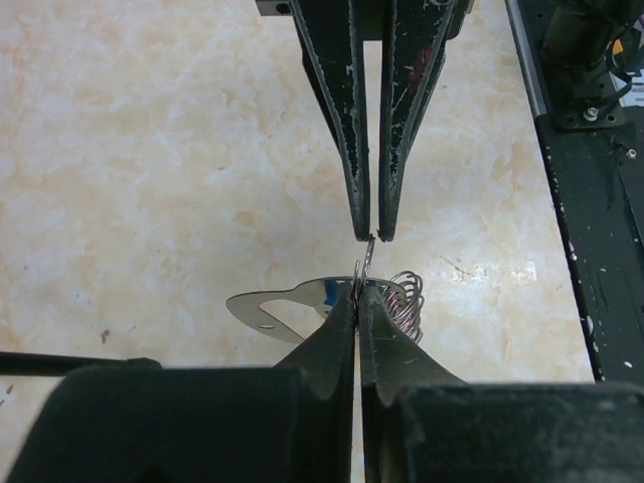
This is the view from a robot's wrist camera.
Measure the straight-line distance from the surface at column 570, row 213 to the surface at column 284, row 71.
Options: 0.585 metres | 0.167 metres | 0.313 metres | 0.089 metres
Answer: 0.313 metres
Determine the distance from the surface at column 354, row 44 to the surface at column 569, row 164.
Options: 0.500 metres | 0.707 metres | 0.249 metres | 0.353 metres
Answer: 0.353 metres
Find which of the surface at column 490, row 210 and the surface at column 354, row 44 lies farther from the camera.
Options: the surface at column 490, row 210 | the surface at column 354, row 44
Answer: the surface at column 490, row 210
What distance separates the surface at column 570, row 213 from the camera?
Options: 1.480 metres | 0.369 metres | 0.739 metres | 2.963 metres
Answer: 0.369 metres
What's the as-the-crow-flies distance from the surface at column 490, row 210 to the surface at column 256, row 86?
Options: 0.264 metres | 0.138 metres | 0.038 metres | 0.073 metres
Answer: 0.264 metres
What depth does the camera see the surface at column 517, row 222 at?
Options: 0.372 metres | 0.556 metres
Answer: 0.372 metres
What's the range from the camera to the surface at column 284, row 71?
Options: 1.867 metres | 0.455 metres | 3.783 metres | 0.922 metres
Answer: 0.455 metres
